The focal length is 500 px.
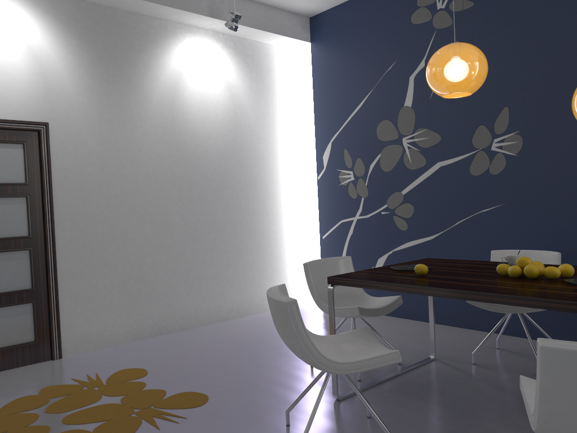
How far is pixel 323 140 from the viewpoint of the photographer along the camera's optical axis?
5.98m

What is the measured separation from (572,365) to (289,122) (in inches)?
201

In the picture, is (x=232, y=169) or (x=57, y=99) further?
(x=232, y=169)

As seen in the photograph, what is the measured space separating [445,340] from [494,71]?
2.40m

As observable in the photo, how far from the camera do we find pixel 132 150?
4842 mm

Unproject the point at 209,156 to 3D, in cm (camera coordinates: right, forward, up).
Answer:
(-85, 543, 65)

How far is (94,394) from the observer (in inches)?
136

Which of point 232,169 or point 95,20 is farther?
point 232,169

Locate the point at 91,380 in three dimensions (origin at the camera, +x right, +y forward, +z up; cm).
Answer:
(-147, 374, -123)

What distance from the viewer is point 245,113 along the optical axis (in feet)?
18.9

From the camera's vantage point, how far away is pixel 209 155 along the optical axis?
5429 millimetres

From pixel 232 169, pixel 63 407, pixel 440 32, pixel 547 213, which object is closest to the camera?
pixel 63 407

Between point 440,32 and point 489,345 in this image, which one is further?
point 440,32

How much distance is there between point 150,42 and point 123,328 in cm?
282

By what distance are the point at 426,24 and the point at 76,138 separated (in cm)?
348

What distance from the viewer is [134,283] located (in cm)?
484

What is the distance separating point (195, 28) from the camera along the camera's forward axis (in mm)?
5339

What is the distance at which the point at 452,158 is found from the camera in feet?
15.5

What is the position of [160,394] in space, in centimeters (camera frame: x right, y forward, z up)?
(-87, 338, -121)

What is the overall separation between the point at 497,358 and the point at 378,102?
2.83m

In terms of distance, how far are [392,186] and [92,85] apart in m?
3.11

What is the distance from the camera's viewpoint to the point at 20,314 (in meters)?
4.20

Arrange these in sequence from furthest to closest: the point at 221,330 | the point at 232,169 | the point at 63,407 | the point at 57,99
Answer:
the point at 232,169, the point at 221,330, the point at 57,99, the point at 63,407
